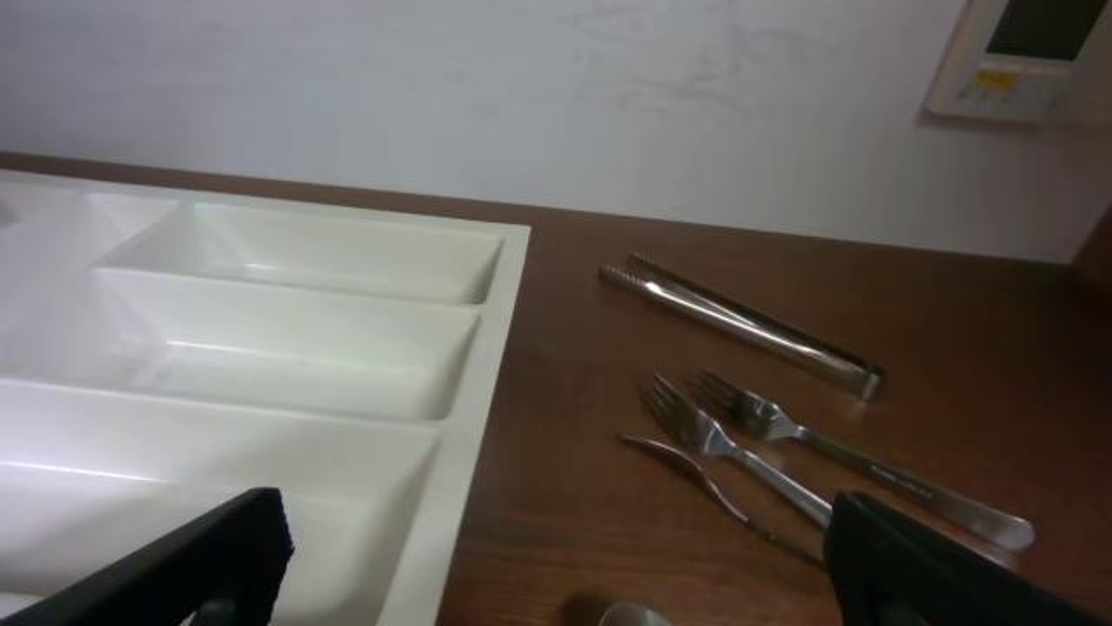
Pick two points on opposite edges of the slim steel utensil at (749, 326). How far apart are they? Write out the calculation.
Physical size ≈ 21.5 cm
Endpoints: (626, 270), (879, 385)
Size in pixels = √((879 − 626)² + (385 − 270)²) = 278 px
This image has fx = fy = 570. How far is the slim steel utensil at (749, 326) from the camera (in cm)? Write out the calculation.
Distance from the camera = focal length × physical size ÷ size in pixels = 570 × 21.5 ÷ 278 = 44.1 cm
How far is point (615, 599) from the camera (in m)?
0.247
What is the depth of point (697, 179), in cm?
59.2
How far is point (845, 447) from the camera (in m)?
0.334
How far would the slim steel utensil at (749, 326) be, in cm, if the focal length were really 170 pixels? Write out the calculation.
Distance from the camera = focal length × physical size ÷ size in pixels = 170 × 21.5 ÷ 278 = 13.1 cm
